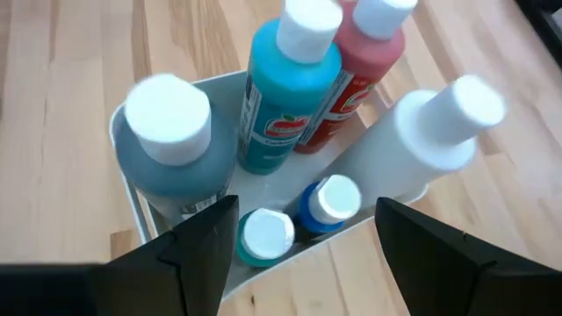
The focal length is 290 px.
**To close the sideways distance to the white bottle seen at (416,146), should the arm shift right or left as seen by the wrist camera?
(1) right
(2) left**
1

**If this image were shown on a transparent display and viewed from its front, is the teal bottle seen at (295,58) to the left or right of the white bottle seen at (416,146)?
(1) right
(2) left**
2

